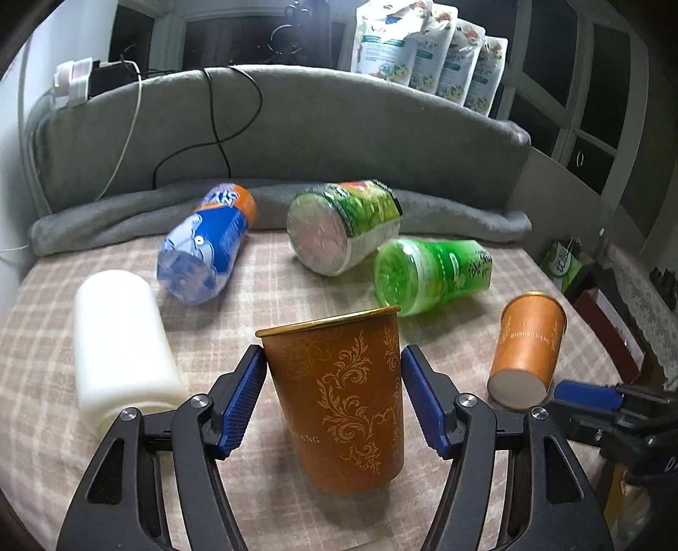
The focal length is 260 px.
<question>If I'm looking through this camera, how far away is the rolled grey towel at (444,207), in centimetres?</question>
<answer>33.5 cm or so.</answer>
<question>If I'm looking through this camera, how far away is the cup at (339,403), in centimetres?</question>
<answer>9.1 cm or so.</answer>
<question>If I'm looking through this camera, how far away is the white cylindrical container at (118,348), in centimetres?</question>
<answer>9.4 cm or so.</answer>
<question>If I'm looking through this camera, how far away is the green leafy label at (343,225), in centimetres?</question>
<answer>20.7 cm or so.</answer>
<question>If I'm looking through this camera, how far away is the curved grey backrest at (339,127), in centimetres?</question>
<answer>28.2 cm or so.</answer>
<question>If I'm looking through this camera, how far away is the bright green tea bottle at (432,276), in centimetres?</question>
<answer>19.5 cm or so.</answer>
